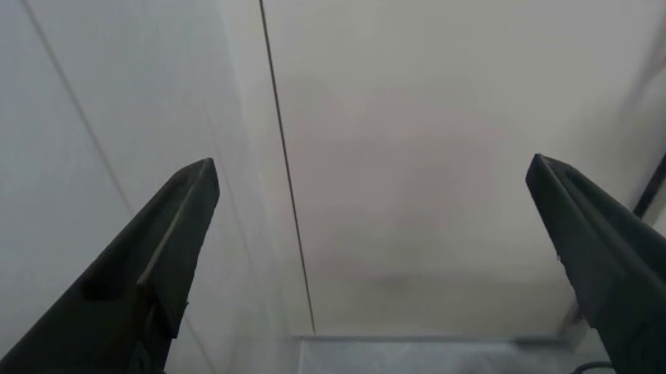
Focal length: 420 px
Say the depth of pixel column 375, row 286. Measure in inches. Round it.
22
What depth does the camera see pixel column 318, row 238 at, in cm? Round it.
50
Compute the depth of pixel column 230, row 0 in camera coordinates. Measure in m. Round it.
0.32
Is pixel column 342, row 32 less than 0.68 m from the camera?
Yes.
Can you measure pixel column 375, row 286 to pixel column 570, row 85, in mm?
340
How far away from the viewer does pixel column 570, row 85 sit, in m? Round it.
0.36
